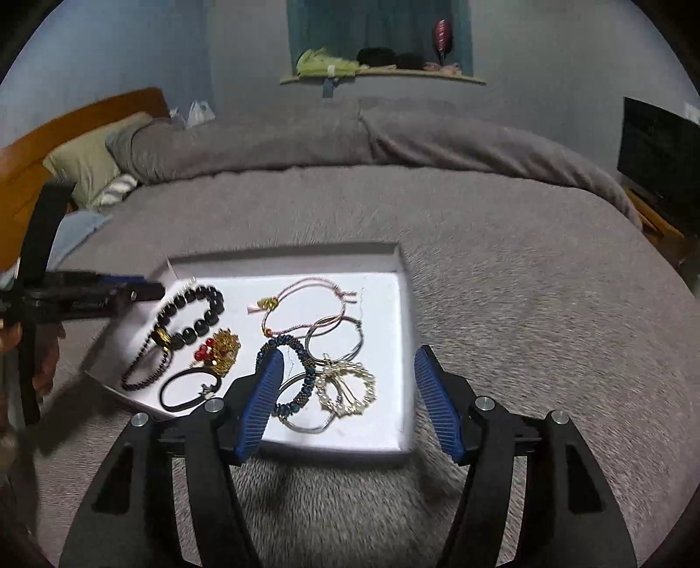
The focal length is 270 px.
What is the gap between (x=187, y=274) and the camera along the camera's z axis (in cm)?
30.3

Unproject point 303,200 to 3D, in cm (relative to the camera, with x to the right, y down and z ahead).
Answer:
(-7.5, -15.1, 45.2)

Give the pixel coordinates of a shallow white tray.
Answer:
(405, 332)

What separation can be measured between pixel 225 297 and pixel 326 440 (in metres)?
0.191

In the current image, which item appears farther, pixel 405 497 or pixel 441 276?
pixel 441 276

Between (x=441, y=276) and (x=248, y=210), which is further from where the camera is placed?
(x=248, y=210)

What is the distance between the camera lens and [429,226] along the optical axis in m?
0.343

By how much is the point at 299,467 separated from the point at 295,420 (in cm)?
3.4

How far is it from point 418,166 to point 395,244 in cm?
40.2

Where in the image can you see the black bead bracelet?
(193, 317)

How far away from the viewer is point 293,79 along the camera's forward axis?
1650 millimetres

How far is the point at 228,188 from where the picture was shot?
1.863 ft

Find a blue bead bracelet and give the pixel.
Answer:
(291, 376)

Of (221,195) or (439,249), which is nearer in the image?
(439,249)

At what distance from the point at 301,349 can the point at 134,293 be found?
0.509 ft

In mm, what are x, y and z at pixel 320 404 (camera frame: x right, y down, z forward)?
(-17, 79, 168)

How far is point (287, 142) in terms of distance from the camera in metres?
0.619

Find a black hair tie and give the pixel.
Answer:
(190, 389)

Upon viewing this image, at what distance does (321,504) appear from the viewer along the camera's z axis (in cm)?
11.4

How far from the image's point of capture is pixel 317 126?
620mm

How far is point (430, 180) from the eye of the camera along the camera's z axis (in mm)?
483

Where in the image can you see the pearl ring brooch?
[348, 387]

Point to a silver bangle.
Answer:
[335,339]
